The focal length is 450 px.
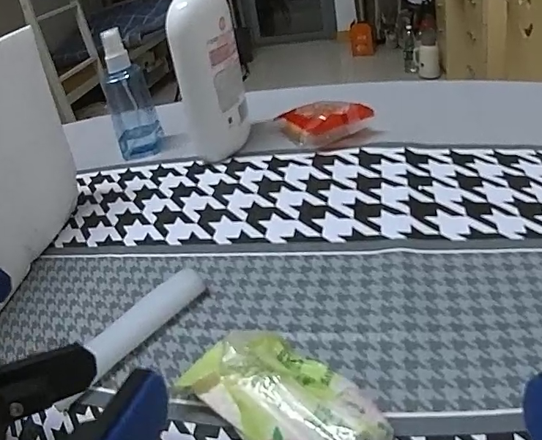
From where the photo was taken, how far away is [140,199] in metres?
0.361

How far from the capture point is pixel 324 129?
0.355m

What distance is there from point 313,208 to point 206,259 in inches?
3.14

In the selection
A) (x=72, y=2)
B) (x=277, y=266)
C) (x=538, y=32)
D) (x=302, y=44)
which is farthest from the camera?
(x=302, y=44)

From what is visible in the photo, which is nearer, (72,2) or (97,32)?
(72,2)

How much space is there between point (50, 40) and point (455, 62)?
2983 mm

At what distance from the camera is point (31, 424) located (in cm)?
19.4

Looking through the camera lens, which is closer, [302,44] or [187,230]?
[187,230]

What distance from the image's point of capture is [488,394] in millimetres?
163

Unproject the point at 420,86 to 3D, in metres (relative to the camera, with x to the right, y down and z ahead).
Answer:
(0.158, -0.147, 0.455)

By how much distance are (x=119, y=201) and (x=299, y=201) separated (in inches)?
6.24

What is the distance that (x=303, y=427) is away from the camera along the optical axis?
0.145 meters

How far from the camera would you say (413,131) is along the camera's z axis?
370 mm

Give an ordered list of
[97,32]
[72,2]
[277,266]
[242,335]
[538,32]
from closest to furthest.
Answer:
[242,335], [277,266], [538,32], [72,2], [97,32]

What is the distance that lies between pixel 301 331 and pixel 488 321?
0.092 m

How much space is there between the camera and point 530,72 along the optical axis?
3.155 feet

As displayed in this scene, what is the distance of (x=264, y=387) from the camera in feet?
0.517

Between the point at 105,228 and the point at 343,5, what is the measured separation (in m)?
3.757

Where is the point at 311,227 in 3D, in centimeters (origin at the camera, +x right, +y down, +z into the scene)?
(2.6, 0.5, 28.4)

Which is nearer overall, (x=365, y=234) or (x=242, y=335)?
(x=242, y=335)

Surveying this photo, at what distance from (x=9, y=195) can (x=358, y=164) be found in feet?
0.862

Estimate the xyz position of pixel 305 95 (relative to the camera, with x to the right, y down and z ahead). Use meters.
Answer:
(0.035, -0.137, 0.482)

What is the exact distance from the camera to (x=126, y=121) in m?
0.413
